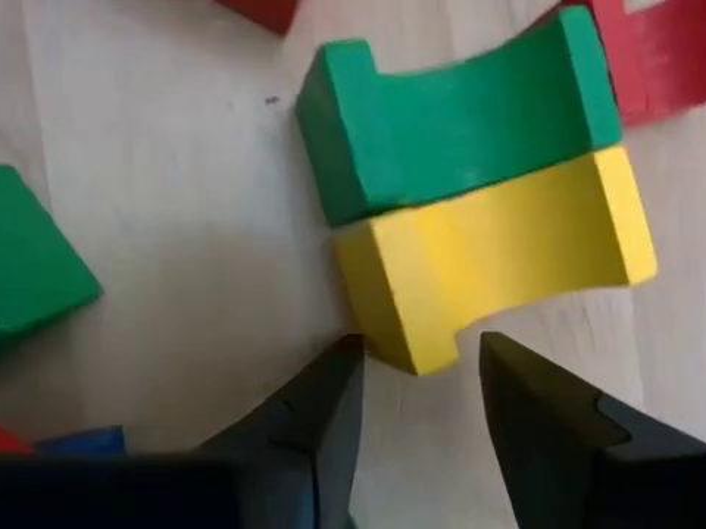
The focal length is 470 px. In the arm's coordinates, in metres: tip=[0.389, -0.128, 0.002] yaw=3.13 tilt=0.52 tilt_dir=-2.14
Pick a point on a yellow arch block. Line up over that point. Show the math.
Yellow arch block: at (447, 262)
Going straight down, the gripper lands at: (418, 347)
Error right in the picture ≈ 0.003 m
Error up in the picture ≈ 0.019 m
Picture right, in the arm's axes = (cos(yaw), sin(yaw)) = (cos(3.13), sin(3.13)) = (-1.000, 0.012)
Picture up, in the arm's axes = (-sin(yaw), cos(yaw)) = (-0.012, -1.000)
Move = error right × picture right + error up × picture up = 0.003 × (-1.000, 0.012) + 0.019 × (-0.012, -1.000) = (-0.003, -0.019) m
Target = tip + move = (0.389, -0.128) + (-0.003, -0.019) = (0.386, -0.147) m
Distance to move = √((-0.003)² + (-0.019)²) = 0.019 m
Lined up to begin with (within 0.02 m)? 0.019 < 0.02, so yes
